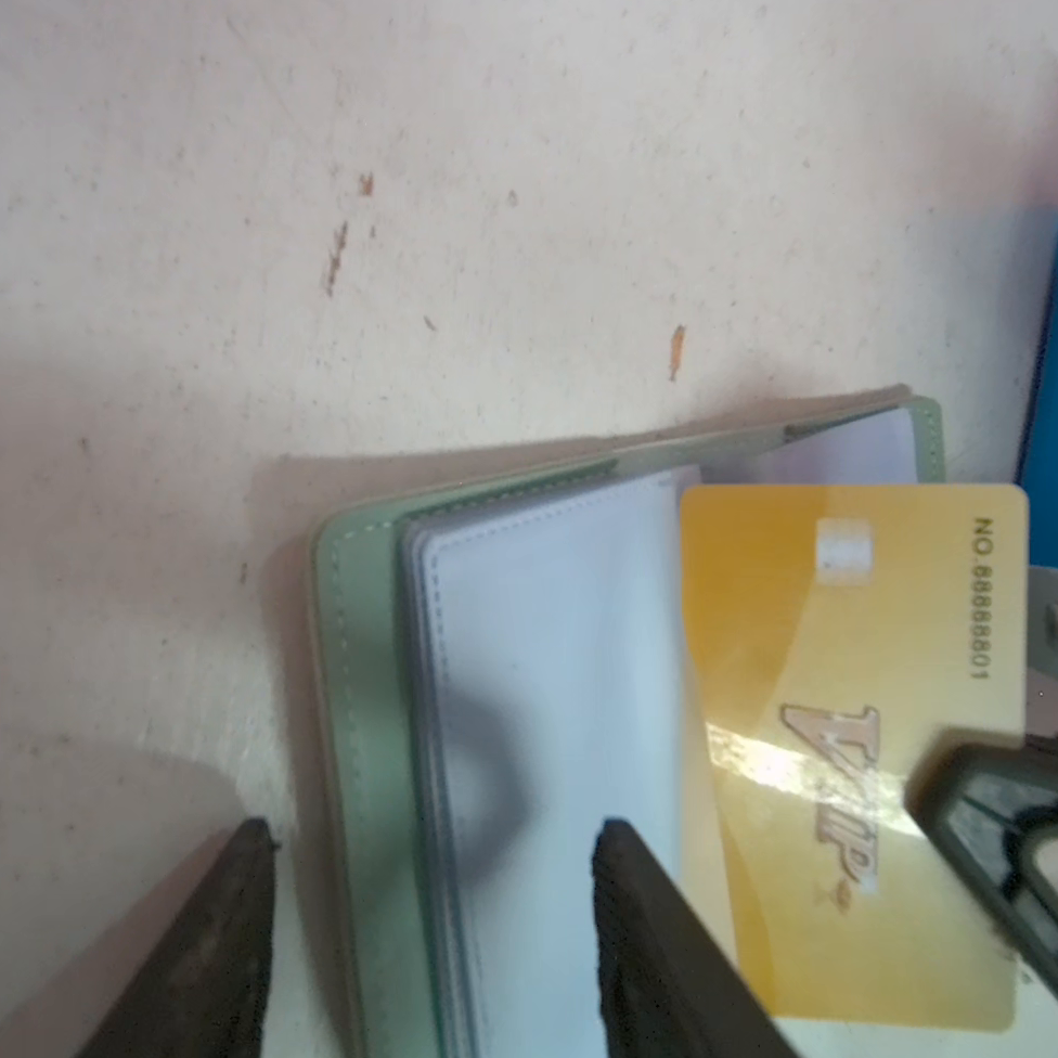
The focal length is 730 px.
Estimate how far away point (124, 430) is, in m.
0.089
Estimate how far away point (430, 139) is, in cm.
10.9
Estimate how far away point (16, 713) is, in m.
0.084
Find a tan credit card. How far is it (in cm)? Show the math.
Location: (851, 593)
Edge pixels: (854, 487), (854, 1020)
Size in the image = 1020 - 487 = 533 px
Physical size ≈ 8.5 cm
Distance from the camera = focal length · physical size / size in the image = 730 · 8.5 / 533 = 11.6 cm
